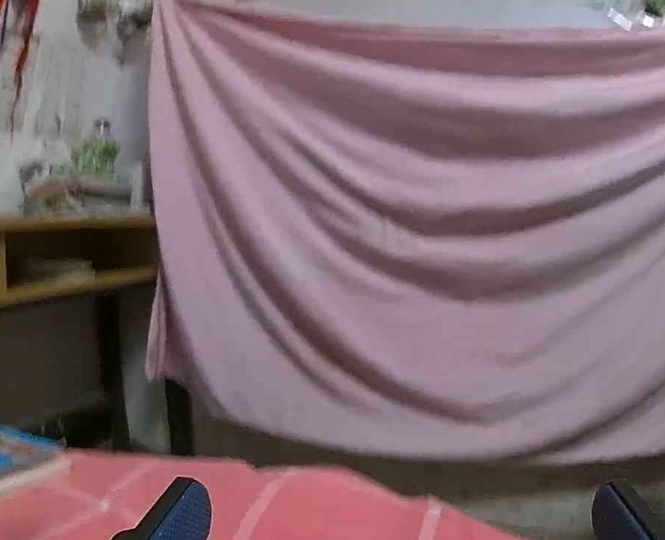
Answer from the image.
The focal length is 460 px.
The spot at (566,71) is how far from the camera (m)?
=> 0.821 meters
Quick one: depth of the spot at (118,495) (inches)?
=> 10.3 inches
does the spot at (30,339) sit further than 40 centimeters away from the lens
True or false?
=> true
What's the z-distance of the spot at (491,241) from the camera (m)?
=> 0.888 meters
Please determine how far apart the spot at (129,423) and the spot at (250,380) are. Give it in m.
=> 0.620 meters
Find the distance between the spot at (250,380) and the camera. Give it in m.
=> 1.012 meters
